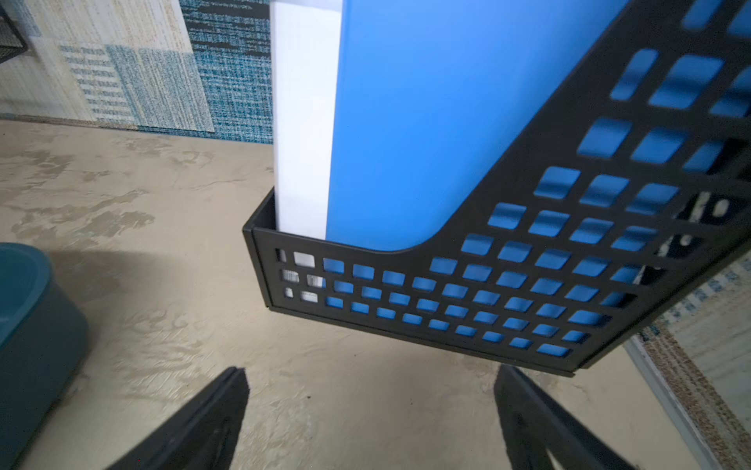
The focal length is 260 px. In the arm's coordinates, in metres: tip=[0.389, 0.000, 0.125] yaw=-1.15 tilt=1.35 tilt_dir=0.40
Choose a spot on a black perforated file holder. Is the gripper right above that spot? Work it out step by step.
Black perforated file holder: at (548, 138)
Spot straight below the gripper: (356, 465)
Error right in the picture ~ 0.066 m
Error up in the picture ~ 0.065 m
Picture right, in the arm's axes = (cos(yaw), sin(yaw)) = (cos(-1.15), sin(-1.15)) = (0.408, -0.913)
Picture up, in the arm's axes = (-sin(yaw), cos(yaw)) = (0.913, 0.408)
Move = error right * picture right + error up * picture up = 0.066 * (0.408, -0.913) + 0.065 * (0.913, 0.408) = (0.086, -0.034) m
Goal = tip + move = (0.389, 0.000) + (0.086, -0.034) = (0.475, -0.034) m
Distance to move = sqrt(0.086**2 + (-0.034)**2) = 0.092 m
Lined up (within 0.02 m)? 0.092 >= 0.02, so no
